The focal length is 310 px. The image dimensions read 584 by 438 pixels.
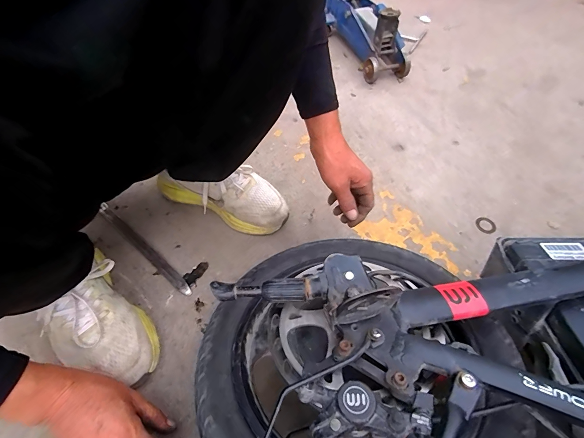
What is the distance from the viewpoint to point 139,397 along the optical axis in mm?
371

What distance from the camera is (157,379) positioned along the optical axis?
1.378 feet

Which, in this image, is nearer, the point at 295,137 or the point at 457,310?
the point at 457,310

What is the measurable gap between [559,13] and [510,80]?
1.996ft

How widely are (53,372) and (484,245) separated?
659mm

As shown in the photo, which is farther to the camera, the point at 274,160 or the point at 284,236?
the point at 274,160

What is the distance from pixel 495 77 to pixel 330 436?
103.0cm

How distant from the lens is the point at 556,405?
23.8cm

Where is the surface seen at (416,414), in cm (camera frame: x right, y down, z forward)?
(9.6, 15.1, 24.2)

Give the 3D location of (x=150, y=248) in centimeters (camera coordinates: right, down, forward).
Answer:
(-24.6, 5.1, 54.3)

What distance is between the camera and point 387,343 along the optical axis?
0.940 ft

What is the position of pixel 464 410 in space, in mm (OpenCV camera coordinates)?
(129, 143, 234)

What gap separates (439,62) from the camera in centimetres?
95.4

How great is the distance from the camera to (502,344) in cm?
33.4

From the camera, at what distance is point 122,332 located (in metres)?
0.407

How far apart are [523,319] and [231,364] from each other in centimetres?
33.6

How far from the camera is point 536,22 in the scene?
1.139 meters

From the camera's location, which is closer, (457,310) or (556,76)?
(457,310)

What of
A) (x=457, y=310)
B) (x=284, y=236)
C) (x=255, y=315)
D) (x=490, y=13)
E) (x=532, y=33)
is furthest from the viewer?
(x=490, y=13)

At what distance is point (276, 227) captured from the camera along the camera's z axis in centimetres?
55.2

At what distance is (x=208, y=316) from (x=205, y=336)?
0.368 ft

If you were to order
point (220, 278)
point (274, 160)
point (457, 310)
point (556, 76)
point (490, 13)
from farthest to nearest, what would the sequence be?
point (490, 13)
point (556, 76)
point (274, 160)
point (220, 278)
point (457, 310)

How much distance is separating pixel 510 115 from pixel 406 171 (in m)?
0.373
